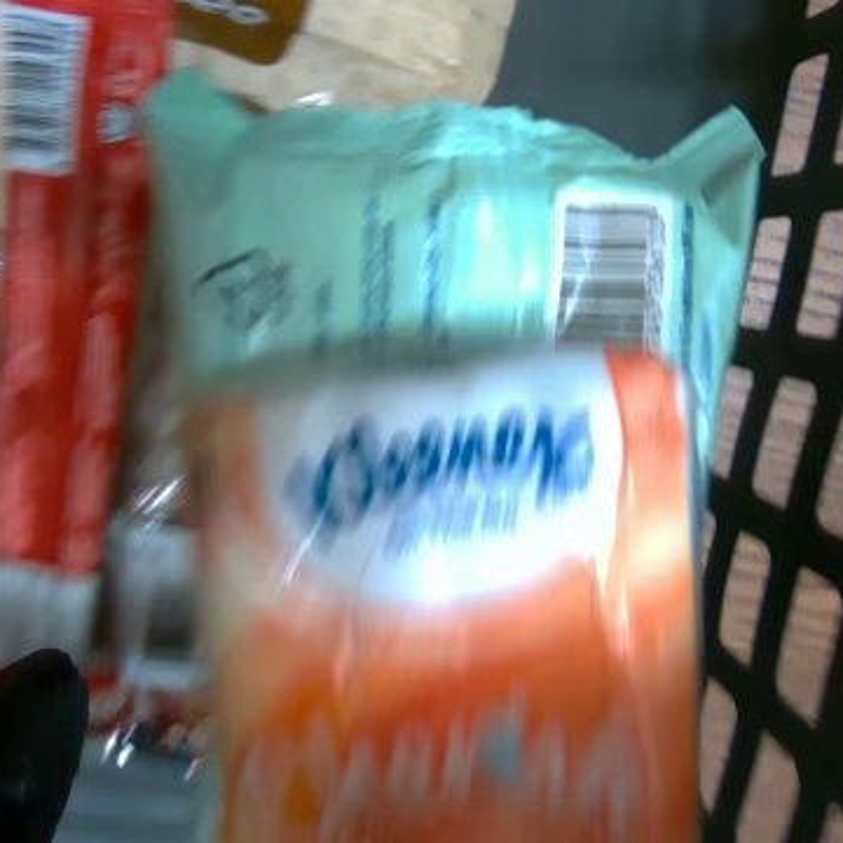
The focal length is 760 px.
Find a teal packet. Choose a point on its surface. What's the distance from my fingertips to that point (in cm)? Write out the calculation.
Where the fingertips would meet: at (465, 692), depth ≈ 9.5 cm
Teal packet: at (436, 225), depth ≈ 9.3 cm
Ahead = object depth − fingertip depth = 9.3 − 9.5 = -0.2 cm
Right of the fingertips ≈ -0.3 cm
Down from the fingertips ≈ -5.8 cm
Distance = √(ahead² + right² + down²) = √((-0.2)² + (-0.3)² + (-5.8)²) = 5.8 cm
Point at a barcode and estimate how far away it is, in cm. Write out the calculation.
Location: (31, 90)
Opposite edges: (2, 87), (77, 95)
Size in pixels = √((77 − 2)² + (95 − 87)²) = 75 px
True size ≈ 1.6 cm
Depth = focal length × true size ÷ size in pixels = 760 × 1.6 ÷ 75 = 16.2 cm
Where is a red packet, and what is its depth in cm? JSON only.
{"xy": [83, 55], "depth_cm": 15.4}
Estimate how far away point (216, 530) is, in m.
0.079
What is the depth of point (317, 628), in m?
0.077
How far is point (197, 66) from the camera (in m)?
0.159
